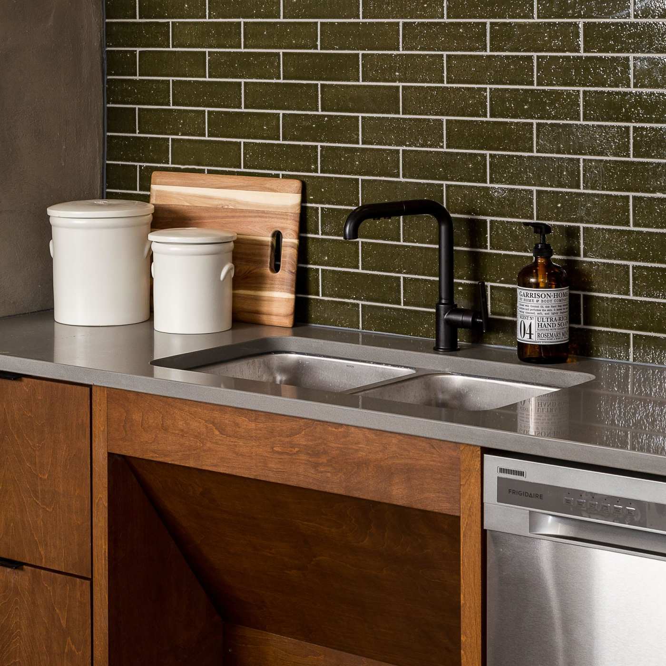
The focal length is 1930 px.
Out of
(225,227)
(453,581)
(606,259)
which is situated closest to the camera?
(453,581)

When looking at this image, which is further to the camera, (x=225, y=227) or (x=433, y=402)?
(x=225, y=227)

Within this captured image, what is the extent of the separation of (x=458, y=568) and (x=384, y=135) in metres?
1.31

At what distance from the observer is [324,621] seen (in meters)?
3.74

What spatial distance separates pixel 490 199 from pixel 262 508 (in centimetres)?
87

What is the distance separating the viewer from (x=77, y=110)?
15.9ft

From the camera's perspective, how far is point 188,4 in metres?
4.62

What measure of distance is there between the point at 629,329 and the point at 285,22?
1.16 metres

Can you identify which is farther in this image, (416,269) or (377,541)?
(416,269)

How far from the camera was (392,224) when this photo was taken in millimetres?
4203

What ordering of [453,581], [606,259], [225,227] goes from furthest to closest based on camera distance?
[225,227] > [606,259] > [453,581]

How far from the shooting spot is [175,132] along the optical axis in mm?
4746

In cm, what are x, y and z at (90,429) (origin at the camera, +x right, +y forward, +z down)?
(-47, 373, 19)

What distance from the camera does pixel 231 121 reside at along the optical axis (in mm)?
4572

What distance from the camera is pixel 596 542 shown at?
283 centimetres

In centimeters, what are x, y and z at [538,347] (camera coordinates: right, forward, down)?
(39, 370, 3)

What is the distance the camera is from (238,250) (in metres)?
4.51

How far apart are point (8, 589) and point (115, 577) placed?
1.15ft

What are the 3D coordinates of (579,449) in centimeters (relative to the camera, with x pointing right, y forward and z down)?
(35, 277, 17)

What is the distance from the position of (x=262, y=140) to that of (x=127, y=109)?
1.75 ft

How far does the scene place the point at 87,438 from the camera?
3738mm

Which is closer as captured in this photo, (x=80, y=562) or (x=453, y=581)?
(x=453, y=581)

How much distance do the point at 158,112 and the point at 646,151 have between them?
1.57 metres
